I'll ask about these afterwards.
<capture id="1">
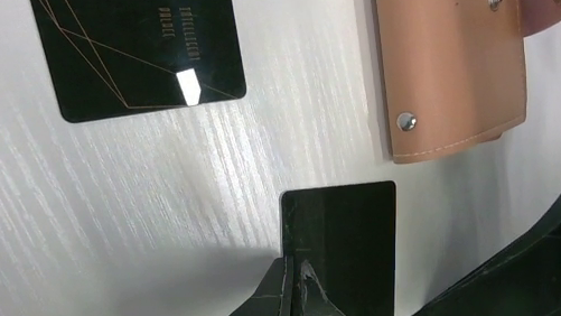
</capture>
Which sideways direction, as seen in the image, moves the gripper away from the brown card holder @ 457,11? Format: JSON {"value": "left"}
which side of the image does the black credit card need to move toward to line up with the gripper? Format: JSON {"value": "right"}
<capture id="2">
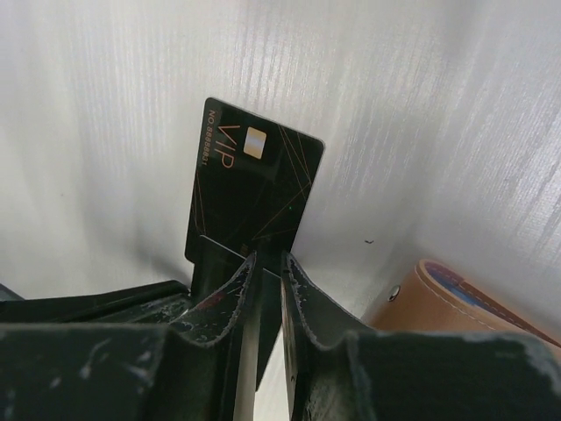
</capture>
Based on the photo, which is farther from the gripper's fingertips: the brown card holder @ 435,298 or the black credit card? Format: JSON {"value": "brown card holder"}
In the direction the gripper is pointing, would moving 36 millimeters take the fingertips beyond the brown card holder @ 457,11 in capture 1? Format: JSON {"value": false}
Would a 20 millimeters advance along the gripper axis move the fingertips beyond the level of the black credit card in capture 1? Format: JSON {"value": false}
